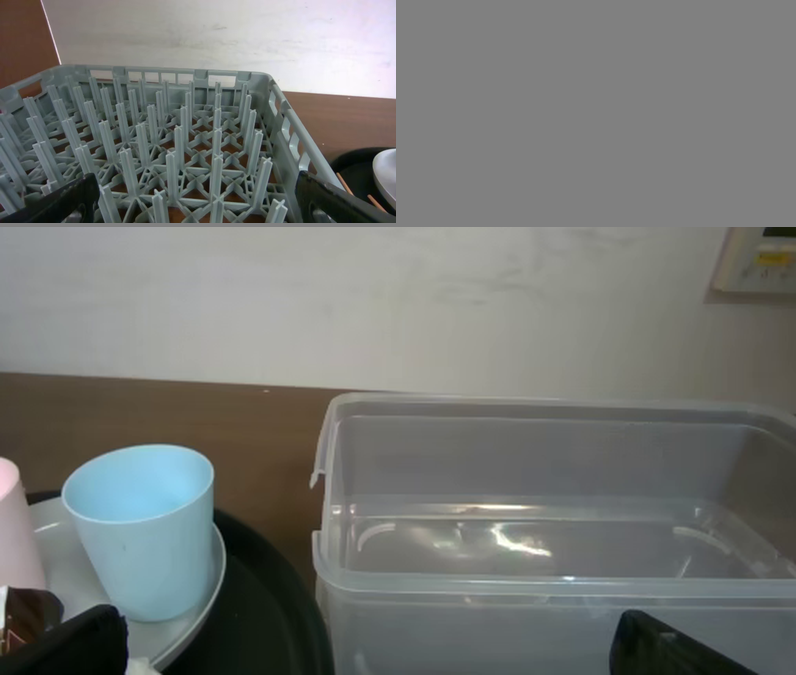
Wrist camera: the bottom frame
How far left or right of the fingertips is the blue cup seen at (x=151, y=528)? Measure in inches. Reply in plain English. Lining my fingers up with the blue cup seen at (x=151, y=528) takes a sideways move of 4.1 inches to the left.
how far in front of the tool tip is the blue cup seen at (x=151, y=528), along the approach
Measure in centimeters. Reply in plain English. The forward distance from the fingertips along the tool axis to the blue cup seen at (x=151, y=528) is 13.6 centimeters.
